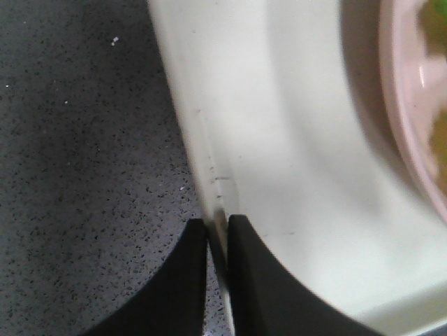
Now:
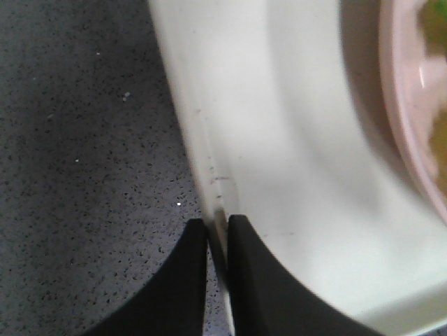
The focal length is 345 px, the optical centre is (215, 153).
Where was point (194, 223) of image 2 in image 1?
on the gripper
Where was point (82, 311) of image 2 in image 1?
[79, 245]
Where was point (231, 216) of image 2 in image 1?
on the gripper
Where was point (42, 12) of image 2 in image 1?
out of view
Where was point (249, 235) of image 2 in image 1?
on the gripper
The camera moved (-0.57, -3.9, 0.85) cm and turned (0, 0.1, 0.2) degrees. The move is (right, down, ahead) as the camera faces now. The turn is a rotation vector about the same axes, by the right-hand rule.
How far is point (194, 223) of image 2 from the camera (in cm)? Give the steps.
In image 1: it moves with the camera, so can't triangulate
Estimated depth ≈ 10.7 cm
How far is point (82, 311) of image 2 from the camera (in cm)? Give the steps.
In image 1: (79, 245)
Lens distortion: small
Without the rotation = (79, 245) rotated by (0, -0.1, -0.2) degrees = (79, 246)
Shift in y = 246 − 311 = -65 px
Pixels from centre = 246 − 153 = 93 px
Depth = (focal length × move down − pixels from centre × move ahead) ÷ shift = (345 × (-3.9) − 93 × 0.85) ÷ (-65) = (-1345.5 − 79.05) ÷ (-65) = -1424.55 ÷ (-65) = 21.9 cm
